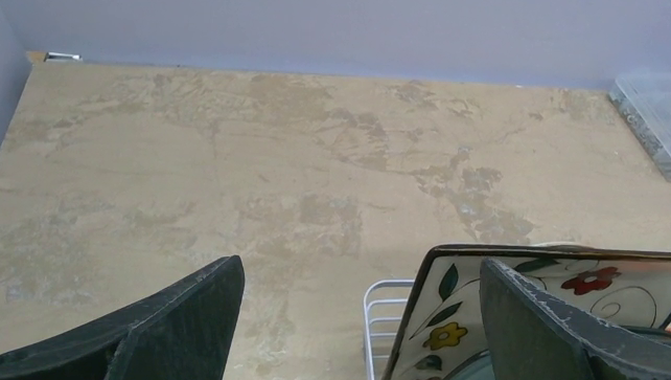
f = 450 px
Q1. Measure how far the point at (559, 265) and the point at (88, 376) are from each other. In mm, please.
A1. 275 millimeters

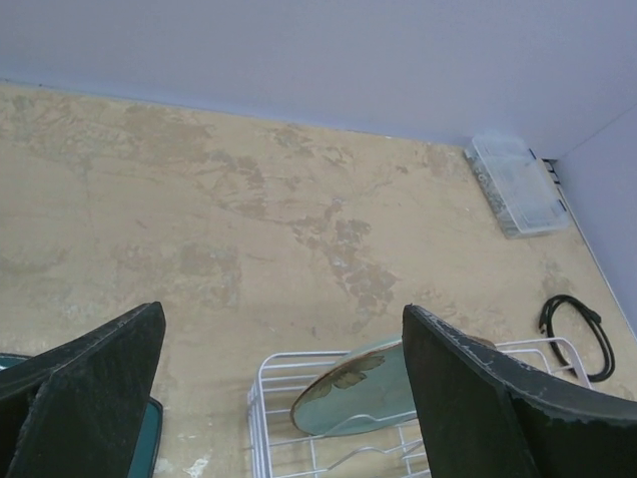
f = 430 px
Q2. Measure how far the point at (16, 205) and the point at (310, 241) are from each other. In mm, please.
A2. 344 millimeters

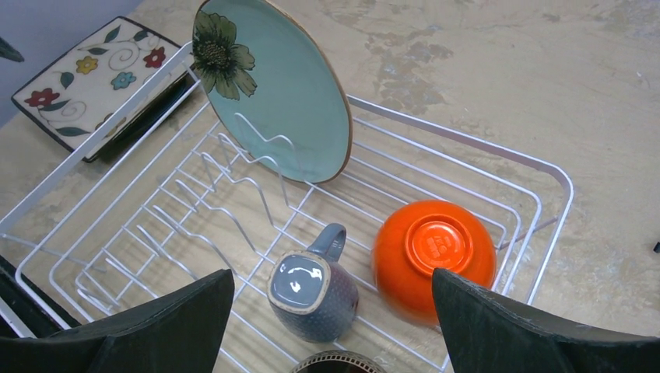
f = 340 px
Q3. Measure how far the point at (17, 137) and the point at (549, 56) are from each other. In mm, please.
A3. 792 millimeters

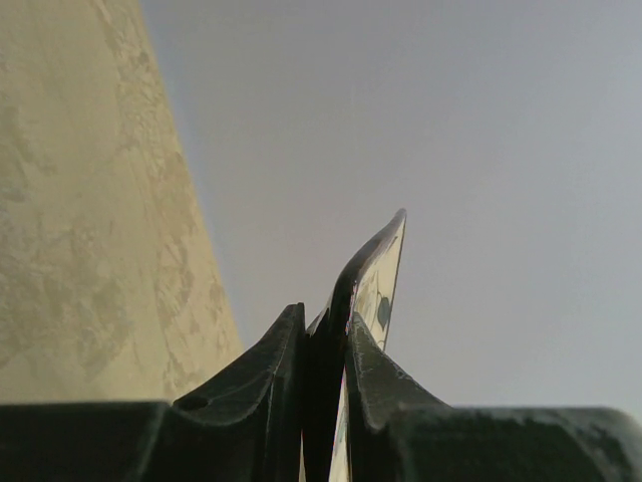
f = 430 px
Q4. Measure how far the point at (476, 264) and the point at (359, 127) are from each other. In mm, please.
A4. 283 millimeters

